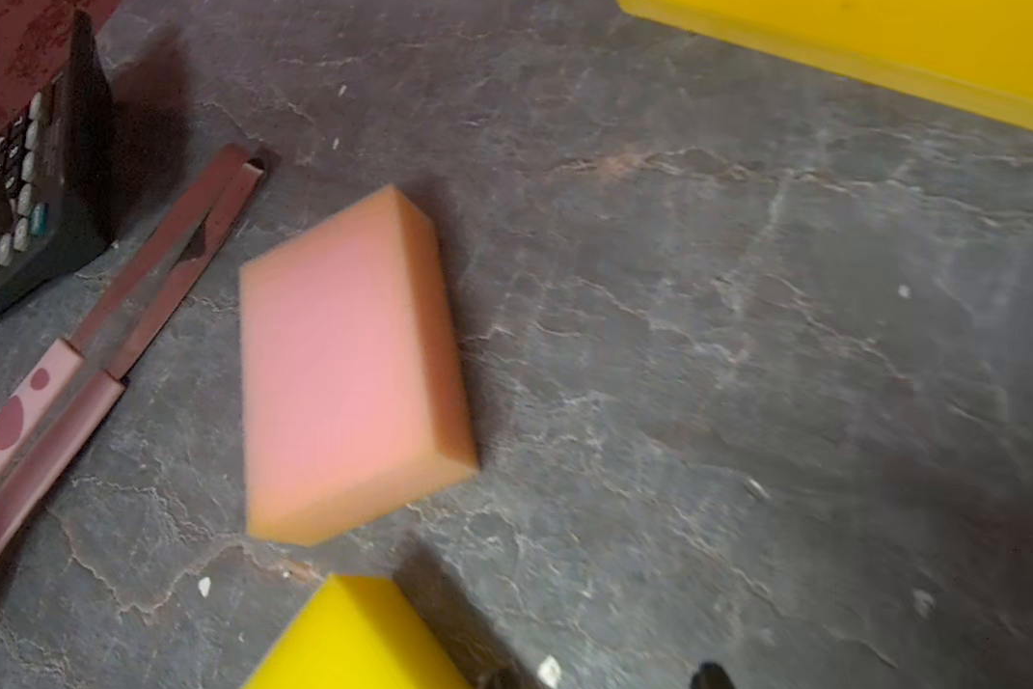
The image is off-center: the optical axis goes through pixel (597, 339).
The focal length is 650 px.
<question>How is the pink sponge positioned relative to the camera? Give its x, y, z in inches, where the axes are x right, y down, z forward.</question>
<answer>(-3.0, 0.9, 8.3)</answer>
